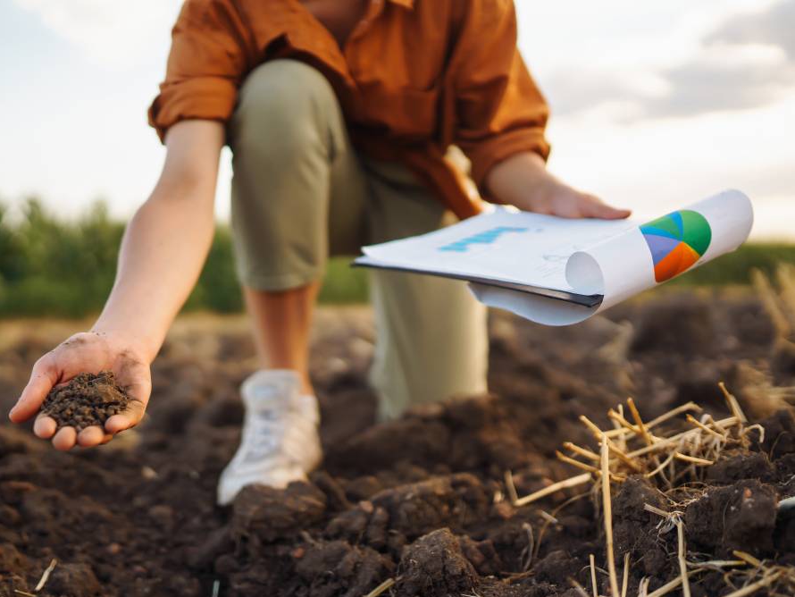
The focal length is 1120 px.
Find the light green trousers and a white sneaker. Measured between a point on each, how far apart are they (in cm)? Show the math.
Light green trousers: pixel (343, 217), depth ≈ 139.8 cm
White sneaker: pixel (273, 435), depth ≈ 123.9 cm
Difference across the image ≈ 26.7 cm
Depth difference = 139.8 - 123.9 = 15.9 cm
Distance = sqrt(difference across the image^2 + depth difference^2) = sqrt(26.7^2 + 15.9^2) = 31.1 cm
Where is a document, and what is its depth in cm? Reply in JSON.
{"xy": [569, 256], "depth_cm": 97.0}
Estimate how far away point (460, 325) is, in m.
1.459
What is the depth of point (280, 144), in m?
1.215
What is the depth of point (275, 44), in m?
1.234
